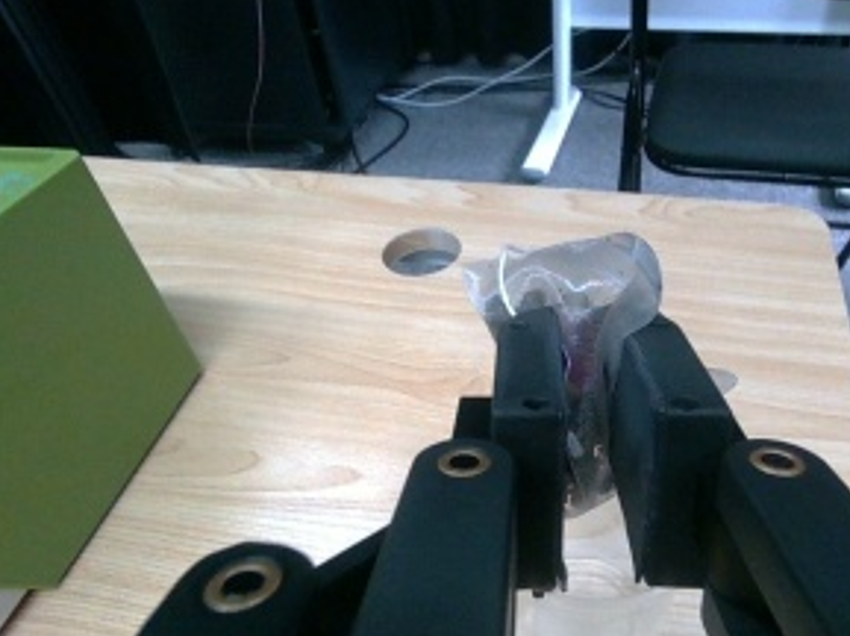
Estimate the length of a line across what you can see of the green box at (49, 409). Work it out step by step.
Physical size: about 17.2 cm
Endpoints: (49, 587), (50, 151)
Size in the image = sqrt((50 - 49)^2 + (587 - 151)^2) = 436 px
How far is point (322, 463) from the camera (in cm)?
29.3
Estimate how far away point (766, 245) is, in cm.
39.0
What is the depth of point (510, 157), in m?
1.714
